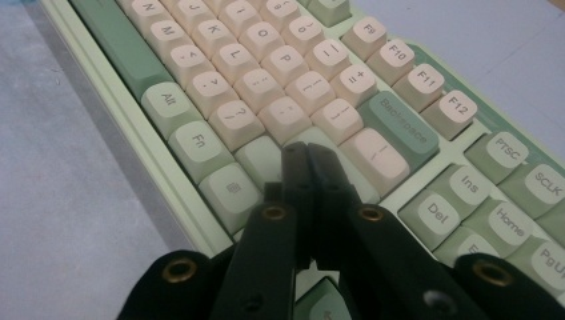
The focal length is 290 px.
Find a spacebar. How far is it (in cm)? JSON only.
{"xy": [137, 66], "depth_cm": 12.4}
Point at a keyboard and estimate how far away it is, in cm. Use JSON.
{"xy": [228, 79], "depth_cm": 13.1}
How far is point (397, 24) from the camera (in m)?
0.219
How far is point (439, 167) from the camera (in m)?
0.125
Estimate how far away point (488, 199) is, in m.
0.119
